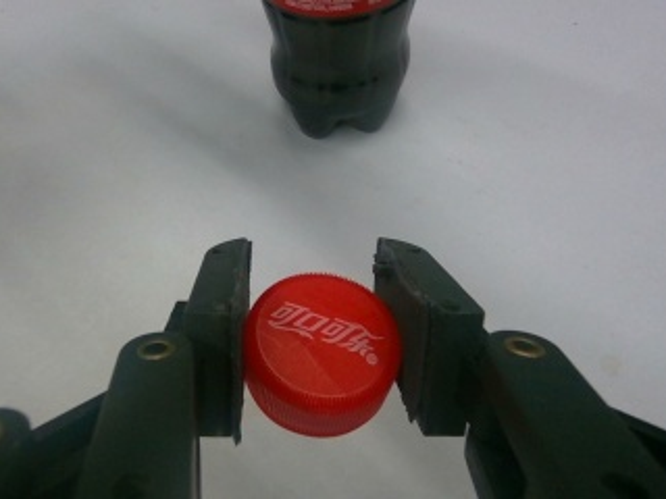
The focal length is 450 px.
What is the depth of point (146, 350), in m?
0.070
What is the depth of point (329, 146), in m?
0.215
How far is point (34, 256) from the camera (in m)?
0.205
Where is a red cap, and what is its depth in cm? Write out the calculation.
Position in the image: (321, 352)
Opposite edges: (322, 275), (322, 437)
Apparent size = 437 - 275 = 162 px
Real size ≈ 3.0 cm
Distance = focal length × real size / apparent size = 450 × 3.0 / 162 = 8.3 cm
